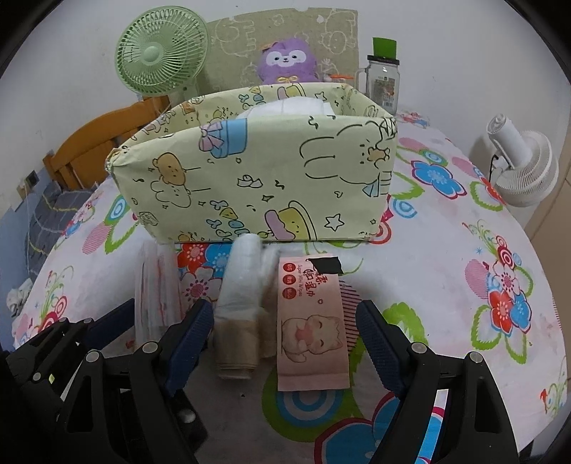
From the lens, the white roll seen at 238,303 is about 0.125 m away.
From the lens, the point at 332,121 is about 0.096 m away.
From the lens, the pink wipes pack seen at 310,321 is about 0.121 m away.
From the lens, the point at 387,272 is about 0.147 m away.
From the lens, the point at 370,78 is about 0.341 m away.
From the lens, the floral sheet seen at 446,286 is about 0.132 m away.
